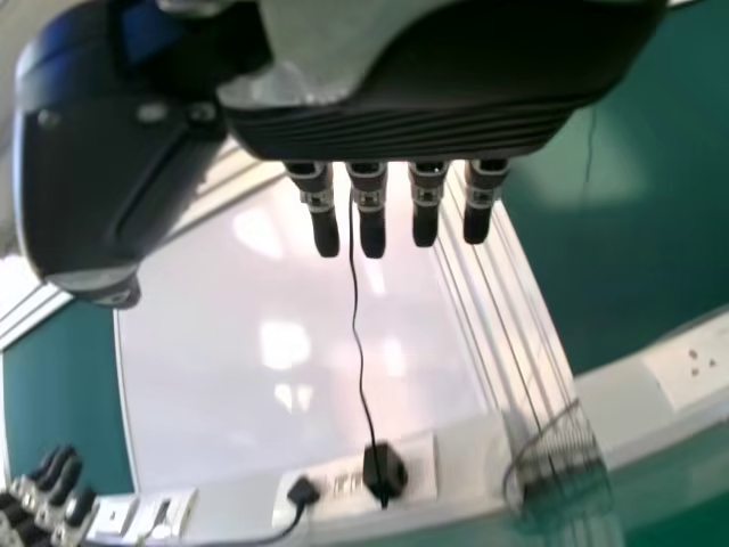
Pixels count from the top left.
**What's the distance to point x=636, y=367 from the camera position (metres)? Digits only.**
0.433

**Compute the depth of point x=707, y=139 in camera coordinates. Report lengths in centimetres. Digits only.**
47.7

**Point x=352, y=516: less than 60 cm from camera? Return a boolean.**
true

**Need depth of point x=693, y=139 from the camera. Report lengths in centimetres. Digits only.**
48.7

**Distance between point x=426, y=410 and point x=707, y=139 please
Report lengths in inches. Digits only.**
21.2

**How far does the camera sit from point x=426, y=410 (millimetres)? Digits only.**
549

